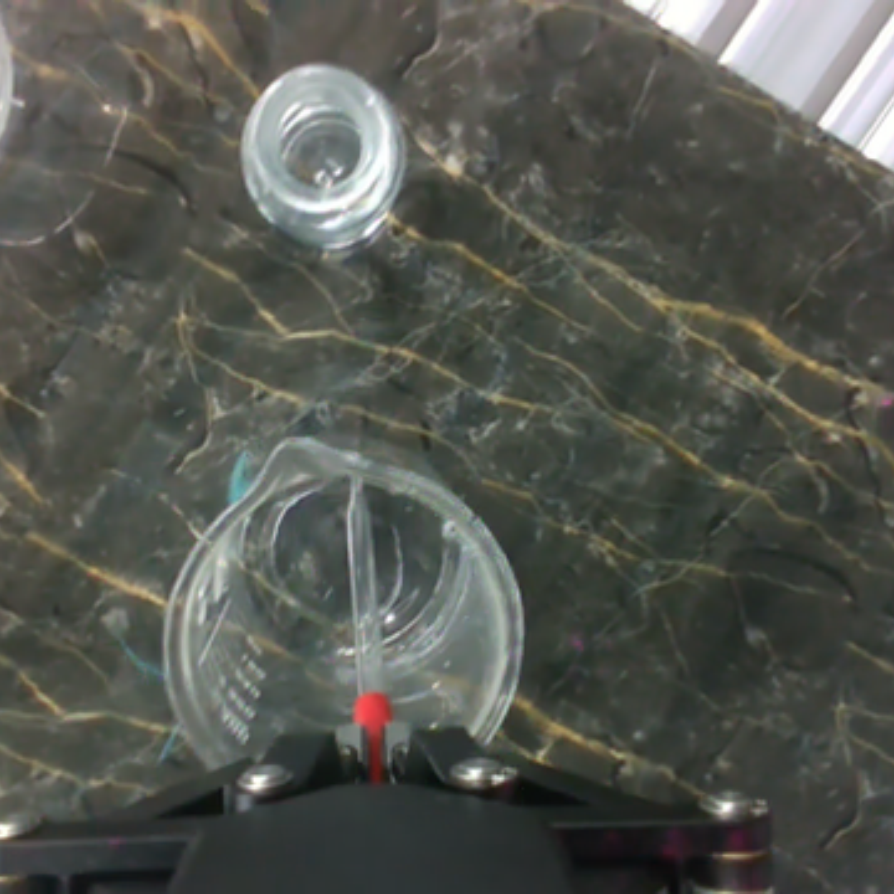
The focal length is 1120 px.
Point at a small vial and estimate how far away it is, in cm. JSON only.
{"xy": [321, 137], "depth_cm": 33.5}
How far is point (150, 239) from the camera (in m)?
0.363
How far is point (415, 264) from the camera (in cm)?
36.6
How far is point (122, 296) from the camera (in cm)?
36.5
